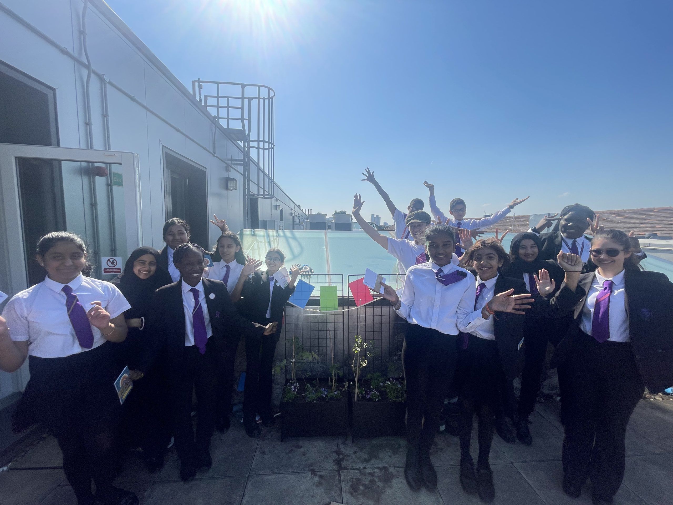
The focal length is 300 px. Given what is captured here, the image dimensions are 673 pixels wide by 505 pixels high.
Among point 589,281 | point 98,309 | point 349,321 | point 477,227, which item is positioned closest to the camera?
point 98,309

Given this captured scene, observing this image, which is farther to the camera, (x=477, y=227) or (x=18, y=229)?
(x=477, y=227)

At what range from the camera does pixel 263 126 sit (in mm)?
8383

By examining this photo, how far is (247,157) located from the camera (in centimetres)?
884

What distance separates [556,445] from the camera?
289cm

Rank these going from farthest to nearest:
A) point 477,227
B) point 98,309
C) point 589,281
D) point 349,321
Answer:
1. point 477,227
2. point 349,321
3. point 589,281
4. point 98,309

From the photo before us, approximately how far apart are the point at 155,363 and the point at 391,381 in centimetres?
217

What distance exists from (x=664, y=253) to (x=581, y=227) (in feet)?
18.0

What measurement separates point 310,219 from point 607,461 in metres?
23.4

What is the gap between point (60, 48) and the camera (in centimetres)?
279

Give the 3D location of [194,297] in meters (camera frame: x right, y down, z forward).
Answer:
(-1.16, 0.37, 2.42)

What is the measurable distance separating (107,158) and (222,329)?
2.07 metres

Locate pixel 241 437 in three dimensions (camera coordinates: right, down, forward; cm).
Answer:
(-95, 185, 297)

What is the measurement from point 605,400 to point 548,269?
1.14 metres

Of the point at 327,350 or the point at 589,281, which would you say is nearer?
the point at 589,281

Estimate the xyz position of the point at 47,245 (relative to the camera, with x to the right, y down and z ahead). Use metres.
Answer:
(-1.84, -0.05, 1.89)

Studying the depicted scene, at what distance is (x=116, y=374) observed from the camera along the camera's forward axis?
2.15 meters

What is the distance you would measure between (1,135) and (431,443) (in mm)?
4717

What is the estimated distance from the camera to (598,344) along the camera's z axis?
2.25 m

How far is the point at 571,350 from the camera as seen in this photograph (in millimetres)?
2422

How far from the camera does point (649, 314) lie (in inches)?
80.9

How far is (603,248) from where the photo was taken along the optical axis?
2.18 meters
